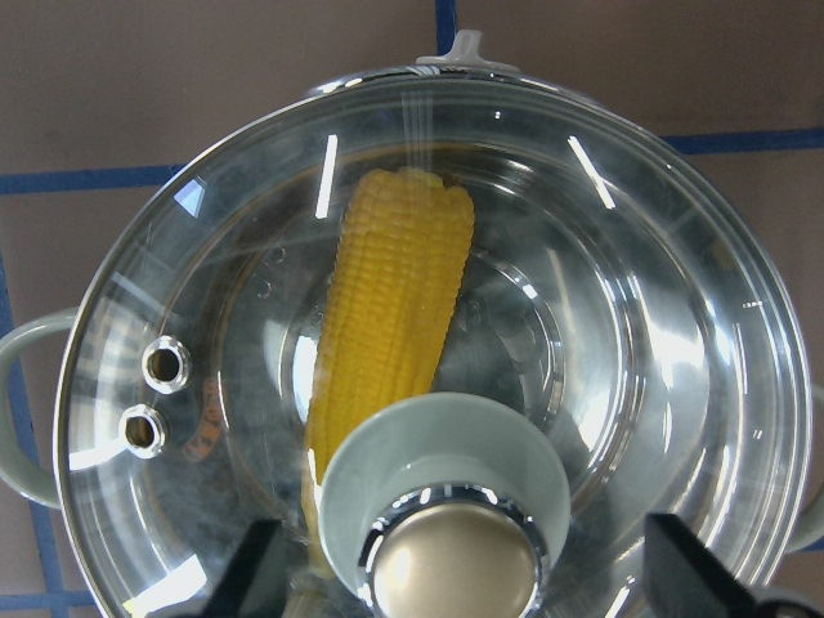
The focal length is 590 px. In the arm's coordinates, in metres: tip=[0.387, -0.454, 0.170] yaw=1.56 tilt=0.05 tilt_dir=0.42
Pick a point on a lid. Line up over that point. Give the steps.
Lid: at (622, 314)
Spot straight below the gripper: (460, 528)
Gap right in the image ~ 0.077 m
Gap up in the image ~ 0.042 m
Image right, in the arm's axes = (cos(yaw), sin(yaw)) = (cos(1.56), sin(1.56)) = (0.011, 1.000)
Image up, in the arm's axes = (-sin(yaw), cos(yaw)) = (-1.000, 0.011)
Move = gap right * image right + gap up * image up = 0.077 * (0.011, 1.000) + 0.042 * (-1.000, 0.011) = (-0.041, 0.077) m
Target = tip + move = (0.387, -0.454) + (-0.041, 0.077) = (0.346, -0.377) m
Length of the move = sqrt((-0.041)**2 + 0.077**2) = 0.087 m
Already lined up (within 0.02 m)? 0.087 >= 0.02, so no
